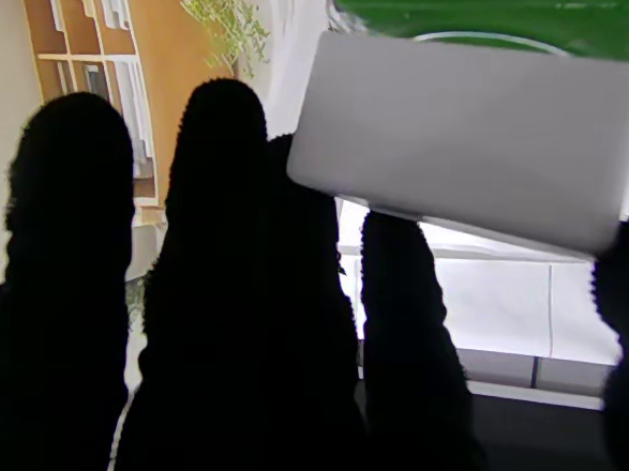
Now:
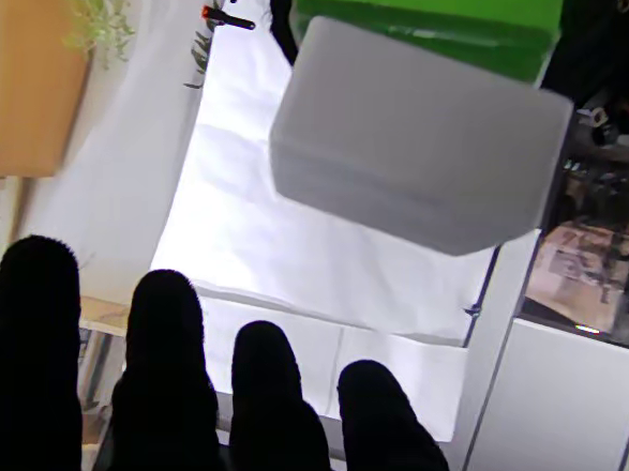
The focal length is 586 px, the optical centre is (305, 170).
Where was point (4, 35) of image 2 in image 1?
[158, 77]
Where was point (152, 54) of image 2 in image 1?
[292, 46]
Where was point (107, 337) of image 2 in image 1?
hidden
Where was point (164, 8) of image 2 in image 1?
out of view
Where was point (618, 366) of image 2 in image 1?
out of view
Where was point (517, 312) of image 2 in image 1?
out of view
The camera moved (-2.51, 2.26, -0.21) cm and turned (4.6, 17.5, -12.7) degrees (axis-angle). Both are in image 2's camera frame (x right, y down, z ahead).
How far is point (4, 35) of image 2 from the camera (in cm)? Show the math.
Same point in image 1: (158, 77)
Lens distortion: small
Corrected for the turn = (158, 77) rotated by (-4.6, -17.5, 12.7) degrees = (-27, 61)
Shift in x = -27 - 4 = -31 px
Pixels from centre = -27 - 305 = -332 px
Depth = (focal length * move right - pixels from centre * move ahead) / shift = (586 * (-2.51) - (-332) * (-0.21)) / (-31) = (-1470.86 - 69.72) / (-31) = -1540.58 / (-31) = 49.7 cm
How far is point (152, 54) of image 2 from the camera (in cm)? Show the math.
Same point in image 1: (292, 46)
Lens distortion: small
Corrected for the turn = (292, 46) rotated by (-4.6, -17.5, 12.7) degrees = (133, 70)
Shift in x = 133 - 152 = -19 px
Pixels from centre = 133 - 305 = -172 px
Depth = (focal length * move right - pixels from centre * move ahead) / shift = (586 * (-2.51) - (-172) * (-0.21)) / (-19) = (-1470.86 - 36.12) / (-19) = -1506.98 / (-19) = 79.3 cm
